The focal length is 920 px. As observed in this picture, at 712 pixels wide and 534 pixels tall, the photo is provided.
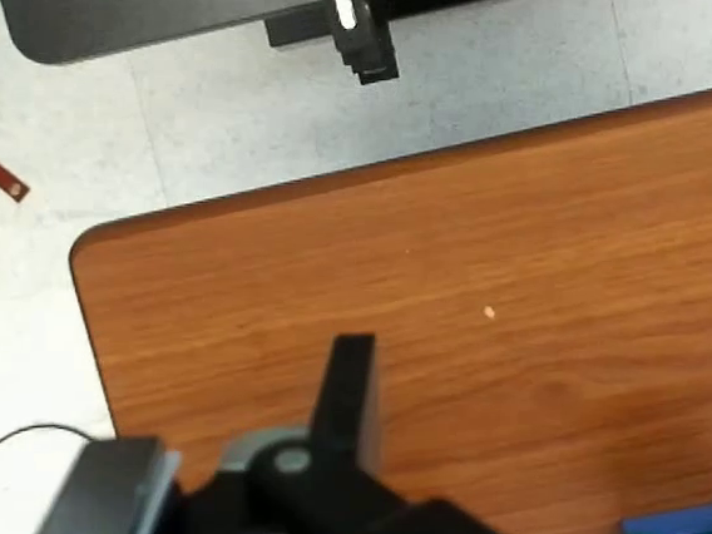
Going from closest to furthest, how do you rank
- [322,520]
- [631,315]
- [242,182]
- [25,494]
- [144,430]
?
[322,520] → [631,315] → [144,430] → [242,182] → [25,494]

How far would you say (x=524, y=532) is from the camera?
44.5 cm

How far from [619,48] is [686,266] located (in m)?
0.761

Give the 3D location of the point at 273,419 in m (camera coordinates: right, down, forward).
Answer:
(-0.039, 0.074, 0.454)

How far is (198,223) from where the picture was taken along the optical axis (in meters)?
0.449

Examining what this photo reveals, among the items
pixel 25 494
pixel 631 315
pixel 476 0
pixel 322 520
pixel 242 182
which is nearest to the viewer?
pixel 322 520

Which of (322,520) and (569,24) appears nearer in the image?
(322,520)

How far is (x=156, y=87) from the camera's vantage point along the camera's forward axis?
1.197 meters

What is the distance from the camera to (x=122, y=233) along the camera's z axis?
45.7 cm

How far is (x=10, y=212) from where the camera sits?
1247 millimetres

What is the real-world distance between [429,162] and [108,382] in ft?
0.615

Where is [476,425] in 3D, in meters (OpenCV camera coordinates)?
(0.059, 0.077, 0.441)

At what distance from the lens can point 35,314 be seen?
1.264 meters

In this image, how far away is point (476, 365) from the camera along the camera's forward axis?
1.434 feet

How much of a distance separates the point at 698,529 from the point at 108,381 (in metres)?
0.288

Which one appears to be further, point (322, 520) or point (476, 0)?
point (476, 0)

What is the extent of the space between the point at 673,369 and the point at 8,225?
40.22 inches

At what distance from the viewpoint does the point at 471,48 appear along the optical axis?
1134 mm

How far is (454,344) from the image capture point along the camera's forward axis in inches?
17.22

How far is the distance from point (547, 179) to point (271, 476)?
0.333 metres

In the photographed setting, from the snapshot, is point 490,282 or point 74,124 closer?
point 490,282

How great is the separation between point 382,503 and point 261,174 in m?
1.111

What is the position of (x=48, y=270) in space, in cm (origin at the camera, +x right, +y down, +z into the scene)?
(-39.3, 0.4, 125.3)
